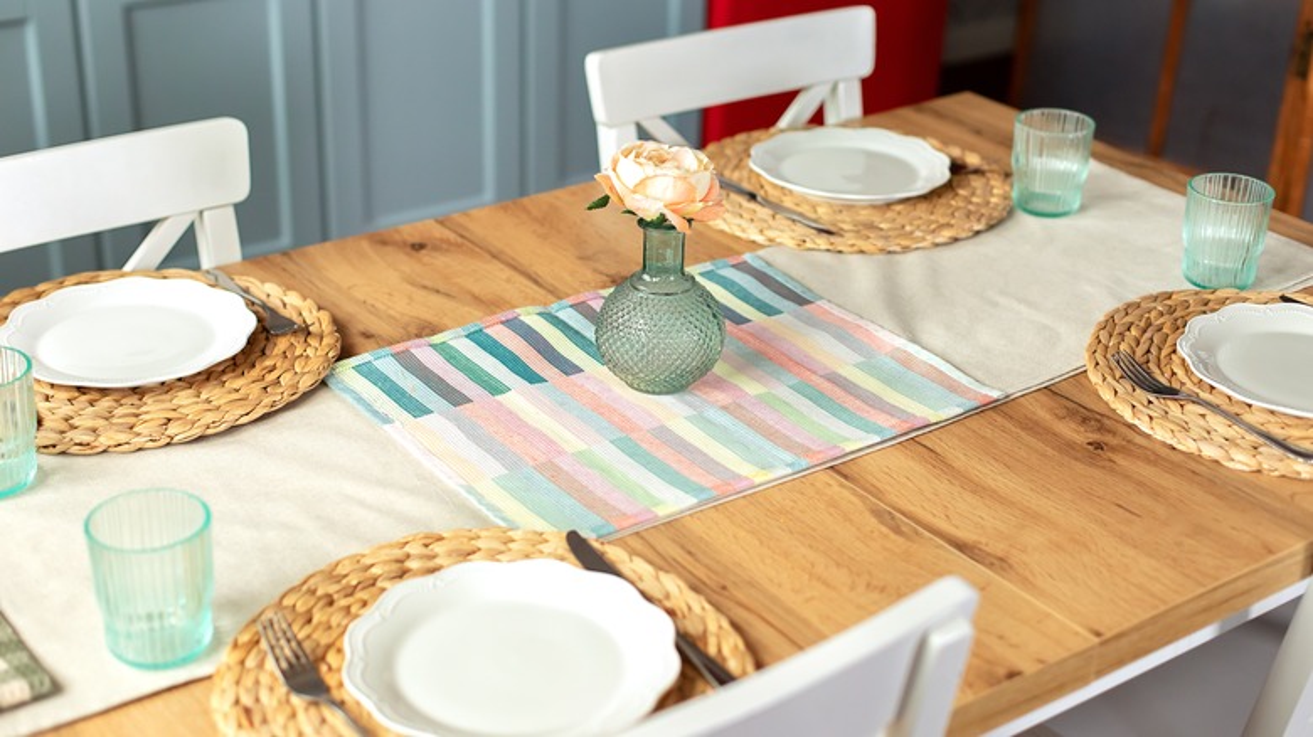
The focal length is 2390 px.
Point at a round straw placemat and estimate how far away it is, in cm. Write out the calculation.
Pixel: (864, 224)
Opposite edges: (726, 204), (1009, 211)
Size in the image = √((1009 − 726)² + (211 − 204)²) = 283 px
True size ≈ 29.2 cm
Distance from the camera = focal length × true size ÷ size in the image = 2390 × 29.2 ÷ 283 = 246.6 cm
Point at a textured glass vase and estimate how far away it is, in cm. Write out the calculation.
Pixel: (660, 320)
Opposite edges: (659, 392), (664, 227)
Size in the image = √((664 − 659)² + (392 − 227)²) = 165 px
True size ≈ 14.4 cm
Distance from the camera = focal length × true size ÷ size in the image = 2390 × 14.4 ÷ 165 = 208.6 cm
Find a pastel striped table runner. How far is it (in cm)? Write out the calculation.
Pixel: (632, 441)
Opposite edges: (339, 391), (995, 391)
Size in the image = 995 − 339 = 656 px
True size ≈ 57.7 cm
Distance from the camera = focal length × true size ÷ size in the image = 2390 × 57.7 ÷ 656 = 210.2 cm
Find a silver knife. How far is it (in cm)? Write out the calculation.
Pixel: (680, 640)
Opposite edges: (566, 534), (729, 682)
Size in the image = √((729 − 566)² + (682 − 534)²) = 220 px
True size ≈ 16.2 cm
Distance from the camera = focal length × true size ÷ size in the image = 2390 × 16.2 ÷ 220 = 176.0 cm
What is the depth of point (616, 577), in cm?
180.9
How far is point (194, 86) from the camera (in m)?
3.37
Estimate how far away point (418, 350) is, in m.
2.18
